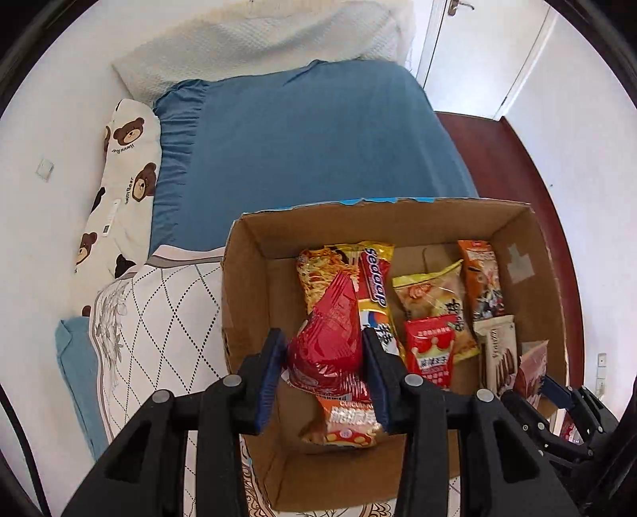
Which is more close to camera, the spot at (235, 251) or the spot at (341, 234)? spot at (235, 251)
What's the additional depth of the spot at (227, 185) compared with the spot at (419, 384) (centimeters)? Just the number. 69.5
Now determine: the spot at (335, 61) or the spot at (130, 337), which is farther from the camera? spot at (335, 61)
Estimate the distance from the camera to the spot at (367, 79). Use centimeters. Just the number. 85.1
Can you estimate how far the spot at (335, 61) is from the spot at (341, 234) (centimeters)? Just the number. 123.4
